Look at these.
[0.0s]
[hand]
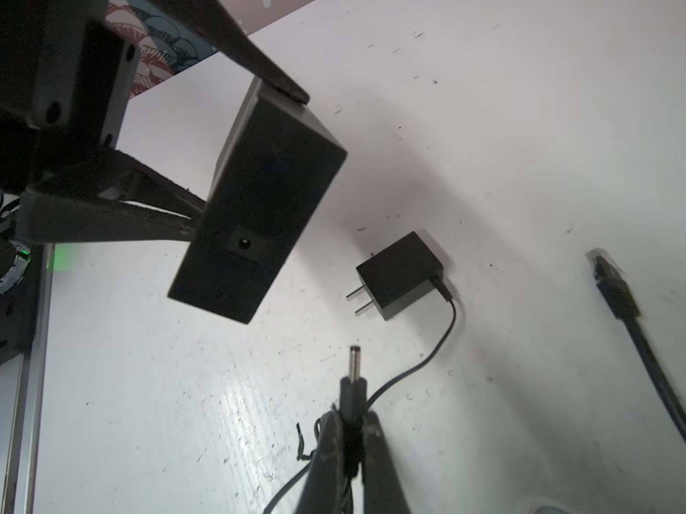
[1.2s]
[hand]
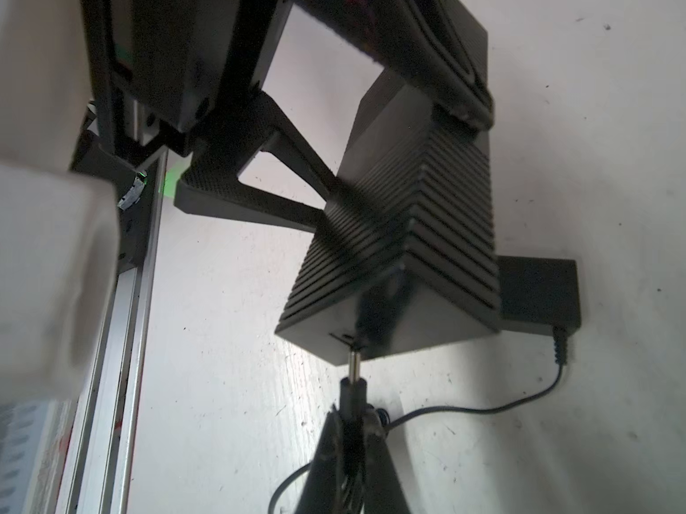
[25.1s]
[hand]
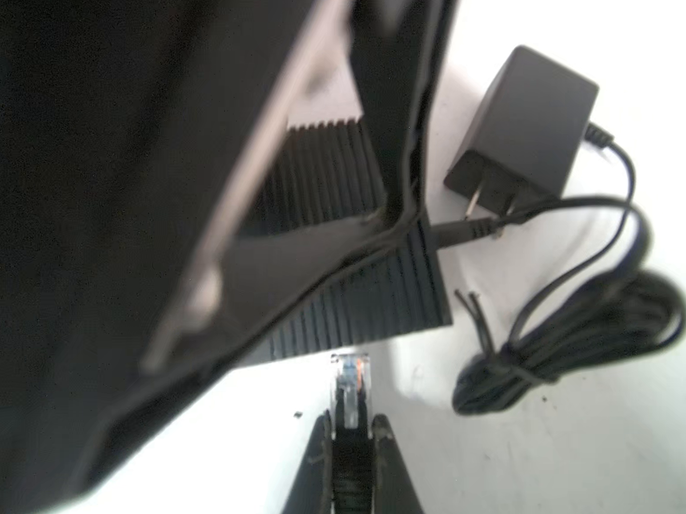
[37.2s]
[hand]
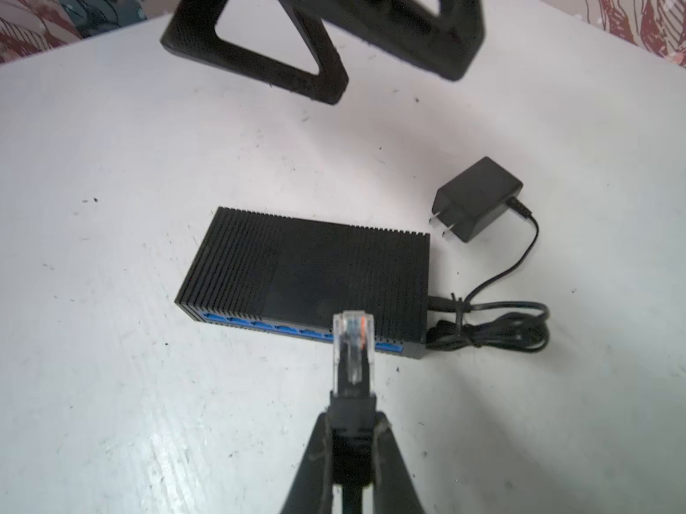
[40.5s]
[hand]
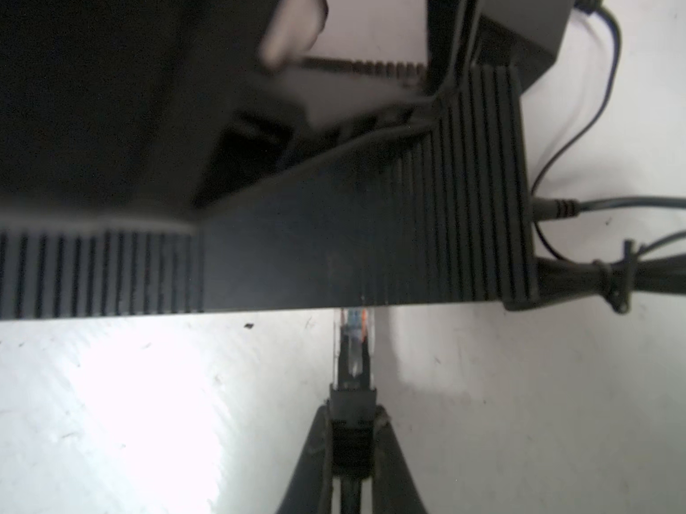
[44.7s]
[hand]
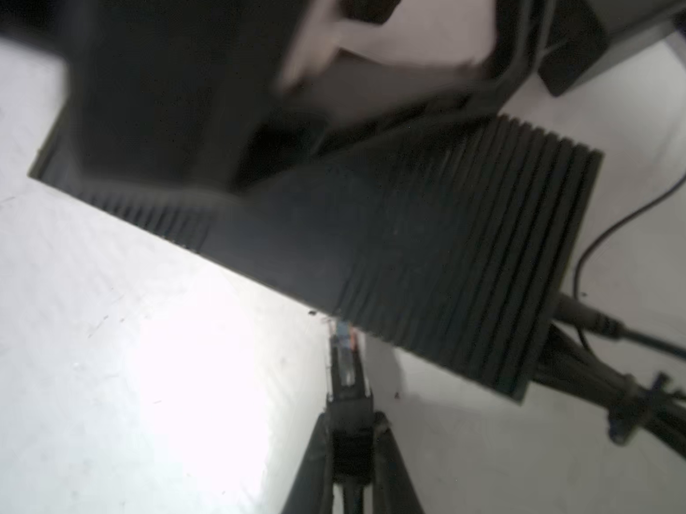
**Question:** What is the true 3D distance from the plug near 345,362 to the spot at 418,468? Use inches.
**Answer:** 1.7in.

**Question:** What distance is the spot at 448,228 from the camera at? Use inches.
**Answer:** 2.9in.

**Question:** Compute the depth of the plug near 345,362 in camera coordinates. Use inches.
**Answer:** 3.4in.

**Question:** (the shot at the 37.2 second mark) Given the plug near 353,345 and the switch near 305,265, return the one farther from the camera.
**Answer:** The switch.

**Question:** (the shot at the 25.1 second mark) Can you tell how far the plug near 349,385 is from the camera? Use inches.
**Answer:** 3.5in.

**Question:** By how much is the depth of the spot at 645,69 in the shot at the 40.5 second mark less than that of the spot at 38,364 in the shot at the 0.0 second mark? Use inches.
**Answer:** 5.4in.

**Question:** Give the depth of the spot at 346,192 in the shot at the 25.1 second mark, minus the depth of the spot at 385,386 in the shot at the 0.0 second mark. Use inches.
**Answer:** -3.9in.

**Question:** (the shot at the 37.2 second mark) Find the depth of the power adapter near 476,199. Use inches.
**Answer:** 7.7in.

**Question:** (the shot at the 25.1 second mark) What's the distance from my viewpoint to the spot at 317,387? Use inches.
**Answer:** 4.0in.

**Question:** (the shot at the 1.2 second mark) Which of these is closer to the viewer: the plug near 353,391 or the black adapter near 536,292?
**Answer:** The plug.

